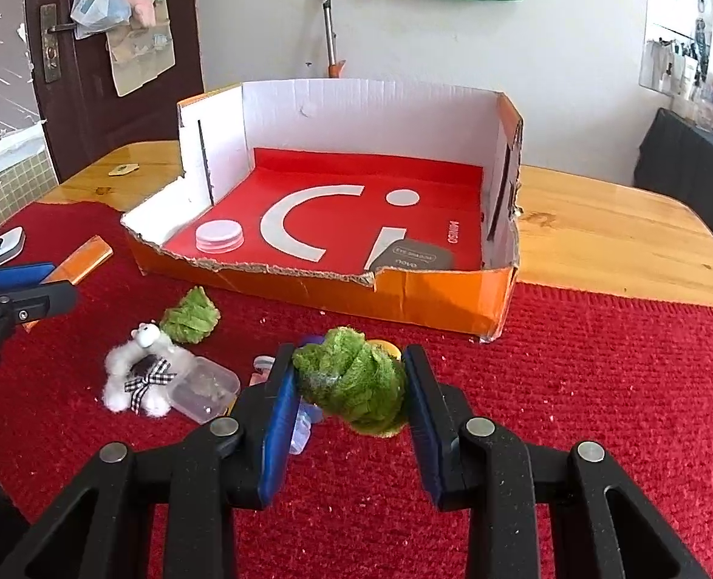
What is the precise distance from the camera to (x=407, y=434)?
0.17m

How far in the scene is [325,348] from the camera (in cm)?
10.6

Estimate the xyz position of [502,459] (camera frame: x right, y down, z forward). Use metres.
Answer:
(0.030, 0.035, 0.067)

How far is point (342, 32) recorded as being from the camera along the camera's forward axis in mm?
1100

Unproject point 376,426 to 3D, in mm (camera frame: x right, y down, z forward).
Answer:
(6, 39, 102)

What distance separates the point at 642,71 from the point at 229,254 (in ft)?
4.52

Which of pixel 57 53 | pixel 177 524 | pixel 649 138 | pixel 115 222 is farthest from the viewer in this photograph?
pixel 649 138

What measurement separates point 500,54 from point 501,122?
3.315 ft

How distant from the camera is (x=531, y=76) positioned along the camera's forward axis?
1000 millimetres

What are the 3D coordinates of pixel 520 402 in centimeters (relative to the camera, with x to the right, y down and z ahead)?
(8.8, 6.2, 18.3)

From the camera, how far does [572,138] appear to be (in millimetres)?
1084

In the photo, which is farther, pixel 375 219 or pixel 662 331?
pixel 375 219

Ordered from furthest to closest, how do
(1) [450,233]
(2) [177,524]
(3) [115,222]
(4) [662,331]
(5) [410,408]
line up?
(3) [115,222] → (1) [450,233] → (4) [662,331] → (5) [410,408] → (2) [177,524]

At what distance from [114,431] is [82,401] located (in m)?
0.04

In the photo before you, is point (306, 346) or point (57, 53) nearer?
point (306, 346)

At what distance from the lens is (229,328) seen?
0.23 m

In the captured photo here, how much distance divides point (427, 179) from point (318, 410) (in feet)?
0.90

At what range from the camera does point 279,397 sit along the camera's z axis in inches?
3.56

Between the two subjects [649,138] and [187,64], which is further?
[187,64]

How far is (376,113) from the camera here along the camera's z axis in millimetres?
344

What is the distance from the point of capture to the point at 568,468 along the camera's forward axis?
66mm

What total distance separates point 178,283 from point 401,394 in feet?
0.72

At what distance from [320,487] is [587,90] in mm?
1350
